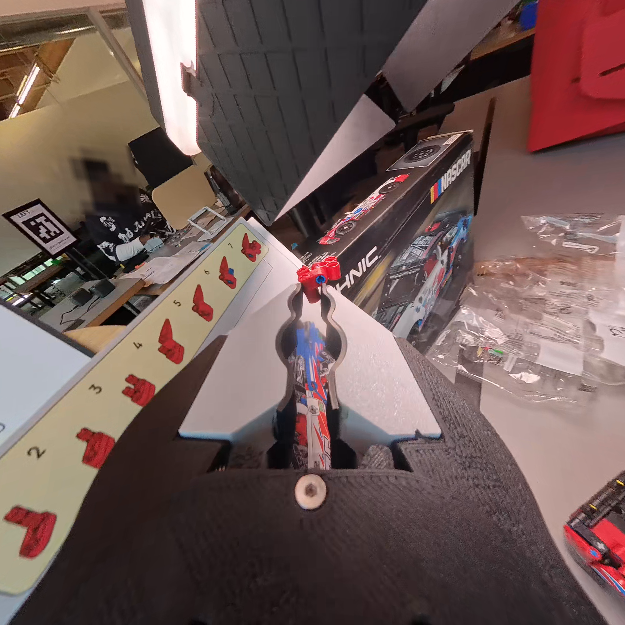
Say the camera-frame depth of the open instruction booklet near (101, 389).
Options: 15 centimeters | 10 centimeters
10 centimeters
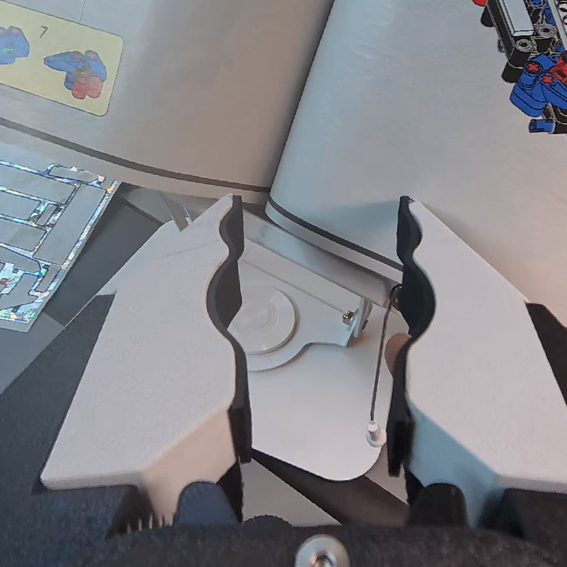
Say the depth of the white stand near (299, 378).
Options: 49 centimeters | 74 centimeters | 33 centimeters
33 centimeters
